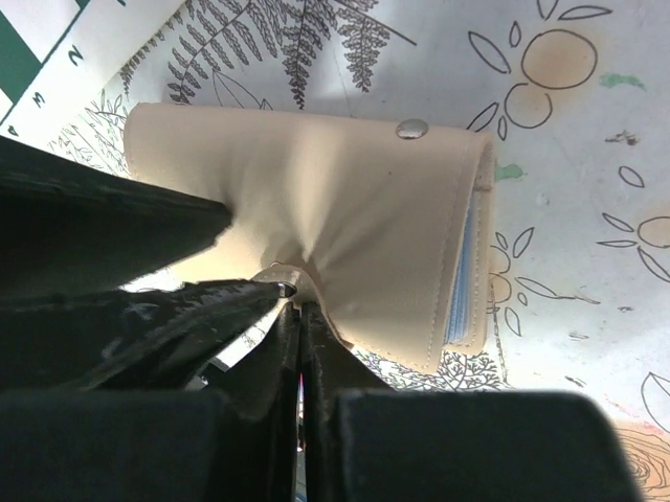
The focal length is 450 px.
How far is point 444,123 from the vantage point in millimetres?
106

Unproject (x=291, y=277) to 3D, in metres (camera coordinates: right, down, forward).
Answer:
(-0.013, 0.008, 0.137)

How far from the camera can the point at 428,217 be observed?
10.6cm

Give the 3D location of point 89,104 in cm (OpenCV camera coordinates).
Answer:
(-8.9, -5.4, 15.9)

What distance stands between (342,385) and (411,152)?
53mm

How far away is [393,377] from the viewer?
0.173 m

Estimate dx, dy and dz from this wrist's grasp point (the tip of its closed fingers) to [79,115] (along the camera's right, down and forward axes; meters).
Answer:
(-0.086, -0.072, 0.016)

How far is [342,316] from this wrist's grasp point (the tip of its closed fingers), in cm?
1.7

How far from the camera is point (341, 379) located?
0.084m

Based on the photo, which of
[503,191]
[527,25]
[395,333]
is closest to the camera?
[527,25]

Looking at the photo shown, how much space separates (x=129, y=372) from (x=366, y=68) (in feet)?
0.271

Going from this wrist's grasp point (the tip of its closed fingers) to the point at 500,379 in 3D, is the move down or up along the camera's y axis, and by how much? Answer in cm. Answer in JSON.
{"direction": "down", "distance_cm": 2.1}

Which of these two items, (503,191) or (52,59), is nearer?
(503,191)

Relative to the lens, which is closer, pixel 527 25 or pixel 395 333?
pixel 527 25

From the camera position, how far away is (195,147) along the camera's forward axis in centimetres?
12.8

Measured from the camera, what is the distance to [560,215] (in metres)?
0.107

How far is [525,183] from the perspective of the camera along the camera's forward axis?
0.106 meters

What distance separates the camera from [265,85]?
0.397 feet

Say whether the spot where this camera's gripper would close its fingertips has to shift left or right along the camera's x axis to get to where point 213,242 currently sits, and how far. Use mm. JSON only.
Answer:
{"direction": "left", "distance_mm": 26}

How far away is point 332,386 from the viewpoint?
81 mm

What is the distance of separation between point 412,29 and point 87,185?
7.6 centimetres

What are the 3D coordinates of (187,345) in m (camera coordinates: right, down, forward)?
(-0.032, 0.020, 0.095)

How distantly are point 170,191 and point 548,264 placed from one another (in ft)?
0.319

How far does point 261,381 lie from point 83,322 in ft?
0.105

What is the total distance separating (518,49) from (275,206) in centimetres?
6.9

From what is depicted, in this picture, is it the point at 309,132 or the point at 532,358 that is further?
the point at 532,358

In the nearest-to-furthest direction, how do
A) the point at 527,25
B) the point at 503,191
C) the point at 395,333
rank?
1. the point at 527,25
2. the point at 503,191
3. the point at 395,333
